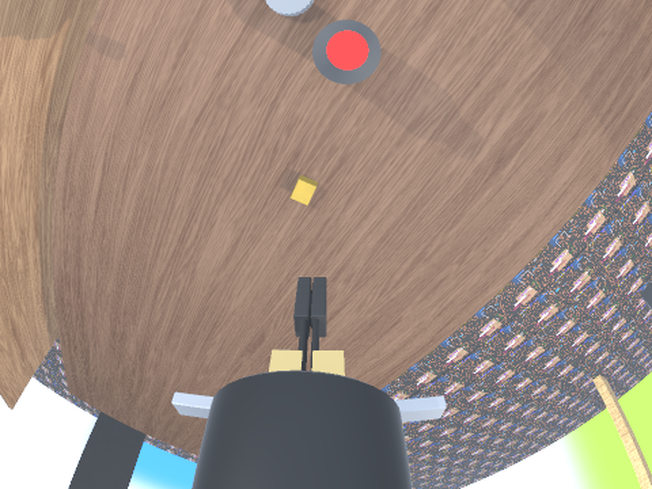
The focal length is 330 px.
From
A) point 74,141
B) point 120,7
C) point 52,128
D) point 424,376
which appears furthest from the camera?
point 424,376

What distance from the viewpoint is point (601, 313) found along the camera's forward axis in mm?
1670

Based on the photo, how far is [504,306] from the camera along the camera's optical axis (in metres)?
1.63

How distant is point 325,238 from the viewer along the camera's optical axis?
1.499 feet

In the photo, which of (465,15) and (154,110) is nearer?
(465,15)

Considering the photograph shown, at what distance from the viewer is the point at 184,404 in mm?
111

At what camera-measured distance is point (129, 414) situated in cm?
86.1

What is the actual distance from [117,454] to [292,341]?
5.899 ft

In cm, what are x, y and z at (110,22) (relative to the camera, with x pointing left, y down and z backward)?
(28.8, -29.2, -29.3)

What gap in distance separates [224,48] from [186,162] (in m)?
0.16

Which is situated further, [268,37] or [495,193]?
[495,193]

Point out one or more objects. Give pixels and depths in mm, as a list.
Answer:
- block (303, 190): 401 mm
- bottle (347, 52): 204 mm

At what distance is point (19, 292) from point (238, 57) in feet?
2.89

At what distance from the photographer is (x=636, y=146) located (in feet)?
3.48

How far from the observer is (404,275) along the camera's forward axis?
48.6 centimetres

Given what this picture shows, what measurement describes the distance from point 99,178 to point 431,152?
1.596ft

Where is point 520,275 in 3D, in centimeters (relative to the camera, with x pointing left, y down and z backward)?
(-103.6, 16.4, -151.2)

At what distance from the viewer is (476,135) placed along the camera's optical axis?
14.36 inches
